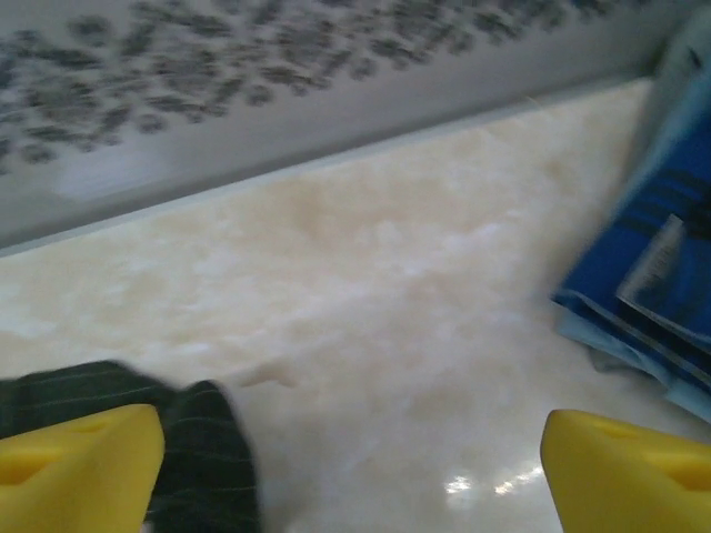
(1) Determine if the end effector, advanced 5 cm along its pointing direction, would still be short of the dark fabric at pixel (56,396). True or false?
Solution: True
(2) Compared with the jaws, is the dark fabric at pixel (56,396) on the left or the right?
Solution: Left
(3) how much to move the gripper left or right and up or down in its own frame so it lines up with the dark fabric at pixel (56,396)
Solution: Left: 14.6 cm, down: 7.9 cm
